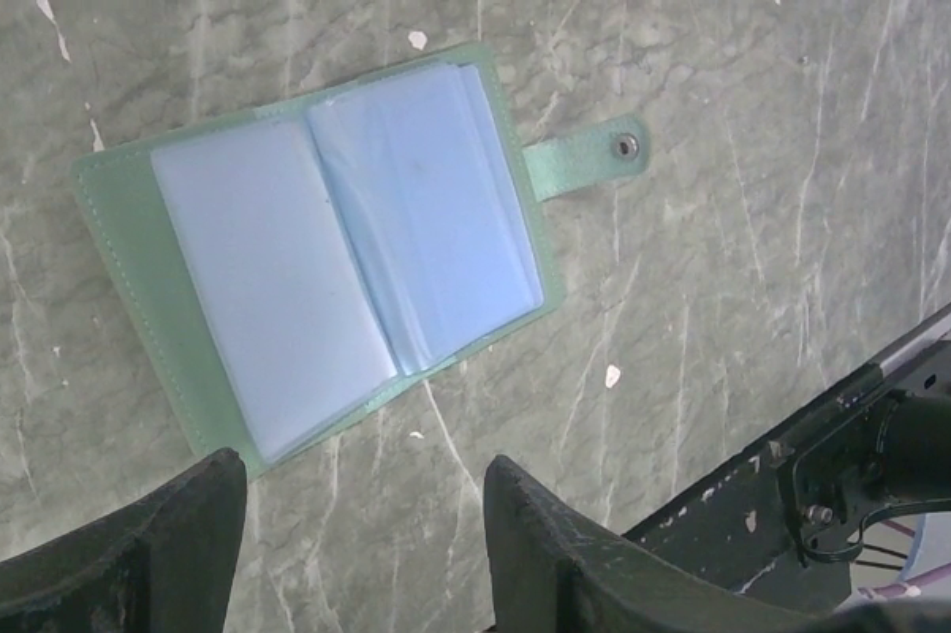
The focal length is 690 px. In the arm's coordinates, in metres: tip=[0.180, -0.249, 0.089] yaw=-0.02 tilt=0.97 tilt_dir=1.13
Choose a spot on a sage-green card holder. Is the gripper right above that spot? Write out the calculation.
Sage-green card holder: pixel (320, 236)
Where the gripper would land: (260, 435)
Error right in the picture ≈ 0.019 m
Error up in the picture ≈ 0.060 m
Picture right, in the arm's axes = (cos(yaw), sin(yaw)) = (cos(-0.02), sin(-0.02)) = (1.000, -0.020)
Picture up, in the arm's axes = (-sin(yaw), cos(yaw)) = (0.020, 1.000)
Move = error right × picture right + error up × picture up = 0.019 × (1.000, -0.020) + 0.060 × (0.020, 1.000) = (0.020, 0.060) m
Target = tip + move = (0.180, -0.249) + (0.020, 0.060) = (0.200, -0.189) m
Distance to move = √(0.020² + 0.060²) = 0.063 m
Lined up (within 0.02 m)? 0.063 ≥ 0.02, so no
